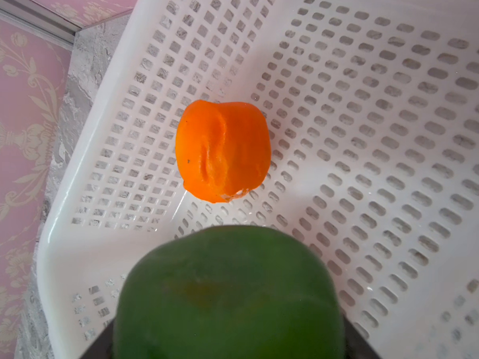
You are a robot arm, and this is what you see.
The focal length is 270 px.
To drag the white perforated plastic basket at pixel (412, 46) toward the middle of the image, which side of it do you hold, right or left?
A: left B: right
A
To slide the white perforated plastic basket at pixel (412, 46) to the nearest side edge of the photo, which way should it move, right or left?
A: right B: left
A
